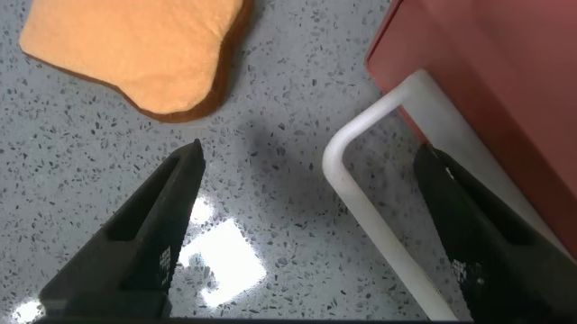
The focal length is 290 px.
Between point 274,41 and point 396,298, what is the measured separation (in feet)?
0.540

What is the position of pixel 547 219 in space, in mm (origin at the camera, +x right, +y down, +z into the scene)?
(92, 19, 102)

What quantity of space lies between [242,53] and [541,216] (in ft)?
0.525

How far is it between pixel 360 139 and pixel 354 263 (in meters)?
0.072

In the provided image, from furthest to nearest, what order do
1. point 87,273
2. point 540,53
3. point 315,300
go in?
point 315,300 > point 540,53 > point 87,273

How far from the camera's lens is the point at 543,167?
89 mm

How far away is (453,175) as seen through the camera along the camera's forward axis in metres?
0.105

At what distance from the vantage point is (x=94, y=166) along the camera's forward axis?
0.179m

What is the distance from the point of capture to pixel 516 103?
0.284ft

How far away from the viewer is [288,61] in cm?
17.1

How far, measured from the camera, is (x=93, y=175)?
0.588 feet

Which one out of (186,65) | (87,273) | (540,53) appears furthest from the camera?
(186,65)

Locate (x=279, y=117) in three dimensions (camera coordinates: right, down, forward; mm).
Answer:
(-4, -28, 171)

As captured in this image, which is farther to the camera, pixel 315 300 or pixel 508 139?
pixel 315 300

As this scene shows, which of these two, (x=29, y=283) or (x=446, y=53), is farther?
(x=29, y=283)

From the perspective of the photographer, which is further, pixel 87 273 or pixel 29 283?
pixel 29 283

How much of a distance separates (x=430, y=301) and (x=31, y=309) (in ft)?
0.759

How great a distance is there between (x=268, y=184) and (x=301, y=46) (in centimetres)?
8.3

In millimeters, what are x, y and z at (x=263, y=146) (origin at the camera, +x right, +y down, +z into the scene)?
(-13, -11, 172)

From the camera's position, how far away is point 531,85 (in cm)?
8.7

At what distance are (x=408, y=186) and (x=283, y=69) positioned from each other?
3.89 inches

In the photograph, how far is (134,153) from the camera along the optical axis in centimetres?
17.7

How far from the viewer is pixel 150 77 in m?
0.151
